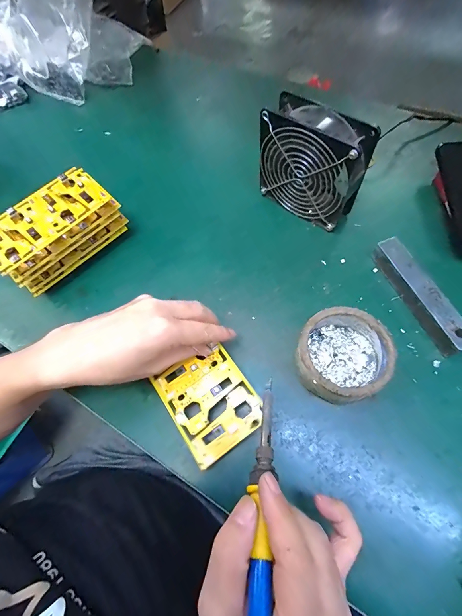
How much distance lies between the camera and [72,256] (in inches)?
14.68

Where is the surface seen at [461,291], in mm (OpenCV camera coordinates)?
(259, -18, 339)

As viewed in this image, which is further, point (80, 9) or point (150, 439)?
point (80, 9)

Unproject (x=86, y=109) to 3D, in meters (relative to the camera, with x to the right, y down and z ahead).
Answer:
(-0.263, -0.361, 0.548)

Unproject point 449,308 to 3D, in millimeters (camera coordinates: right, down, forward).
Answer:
(222, 1, 306)

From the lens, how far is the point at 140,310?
0.250 metres

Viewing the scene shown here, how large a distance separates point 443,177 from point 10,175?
2.243 feet

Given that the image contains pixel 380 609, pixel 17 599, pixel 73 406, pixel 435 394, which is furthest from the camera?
pixel 73 406

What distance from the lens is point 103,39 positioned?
576 mm

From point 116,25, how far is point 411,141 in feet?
1.962

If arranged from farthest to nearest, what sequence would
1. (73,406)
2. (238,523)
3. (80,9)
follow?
(73,406) → (80,9) → (238,523)

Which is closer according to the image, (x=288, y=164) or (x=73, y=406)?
(x=288, y=164)

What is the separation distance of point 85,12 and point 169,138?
304mm

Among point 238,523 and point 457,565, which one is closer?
point 238,523

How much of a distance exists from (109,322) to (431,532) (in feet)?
1.051

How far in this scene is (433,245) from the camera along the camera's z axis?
0.372 m

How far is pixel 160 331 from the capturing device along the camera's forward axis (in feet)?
0.792

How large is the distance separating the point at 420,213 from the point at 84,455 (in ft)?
1.894

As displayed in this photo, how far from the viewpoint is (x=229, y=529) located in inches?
7.18

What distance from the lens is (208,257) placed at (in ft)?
1.289

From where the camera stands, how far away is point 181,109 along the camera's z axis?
1.730 ft

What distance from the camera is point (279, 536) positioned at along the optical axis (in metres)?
0.170

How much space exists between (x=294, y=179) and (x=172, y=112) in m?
0.307
